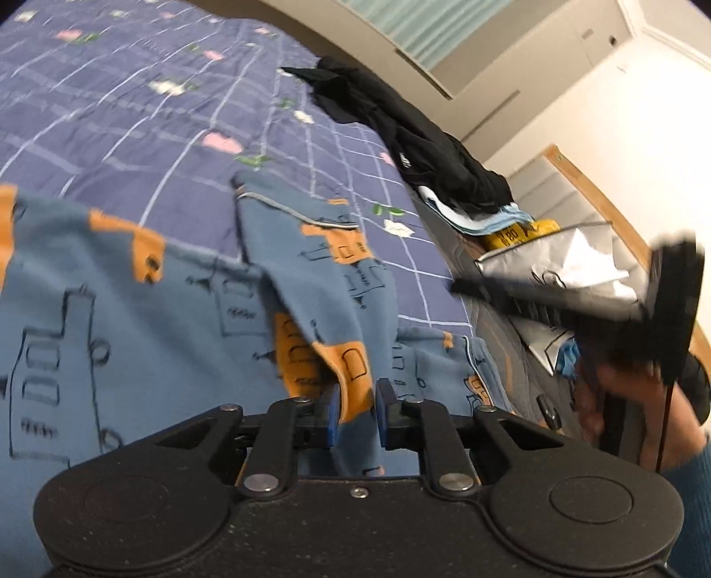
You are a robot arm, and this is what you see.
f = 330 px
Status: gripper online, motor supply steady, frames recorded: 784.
Prompt: Camera-wise, the purple checked bedspread at (133, 110) or point (97, 333), which is closer? Tell me briefly.
Response: Point (97, 333).

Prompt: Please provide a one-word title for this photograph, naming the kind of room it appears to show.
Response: Bedroom

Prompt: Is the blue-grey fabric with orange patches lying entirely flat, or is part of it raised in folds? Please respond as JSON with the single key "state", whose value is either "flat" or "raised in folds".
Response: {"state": "raised in folds"}

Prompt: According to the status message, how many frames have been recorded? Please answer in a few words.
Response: 784 frames

Prompt: From where this photo was taken, how far away is the white shopping bag at (572, 266)? Tell me briefly.
Response: About 63.1 centimeters.

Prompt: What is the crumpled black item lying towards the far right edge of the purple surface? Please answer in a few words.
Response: A black garment

